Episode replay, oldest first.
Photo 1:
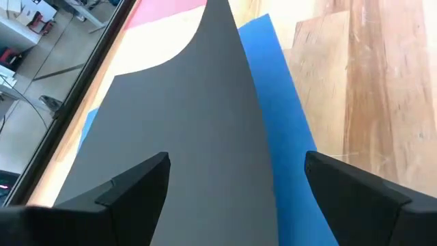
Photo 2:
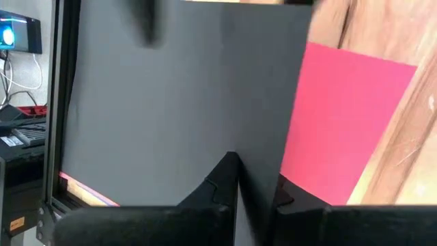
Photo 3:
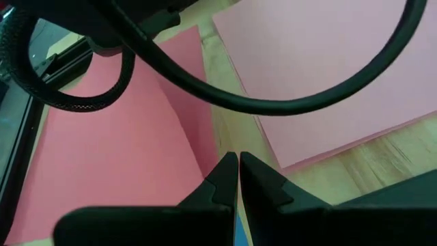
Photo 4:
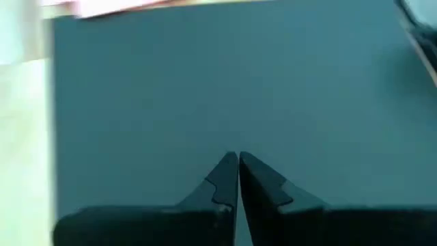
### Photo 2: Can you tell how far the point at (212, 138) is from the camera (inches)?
I'd say 7.7 inches.

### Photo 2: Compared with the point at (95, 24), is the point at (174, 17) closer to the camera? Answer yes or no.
Yes.

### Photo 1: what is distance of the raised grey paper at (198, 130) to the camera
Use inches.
8.3 inches.

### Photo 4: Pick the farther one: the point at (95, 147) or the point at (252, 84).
The more distant is the point at (252, 84).

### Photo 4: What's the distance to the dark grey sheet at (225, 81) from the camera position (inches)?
Its depth is about 7.0 inches.

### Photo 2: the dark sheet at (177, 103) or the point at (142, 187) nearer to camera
I'd say the dark sheet at (177, 103).

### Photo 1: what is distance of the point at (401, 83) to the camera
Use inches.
Looks like 5.5 inches.

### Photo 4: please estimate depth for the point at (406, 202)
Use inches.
6.7 inches or so.

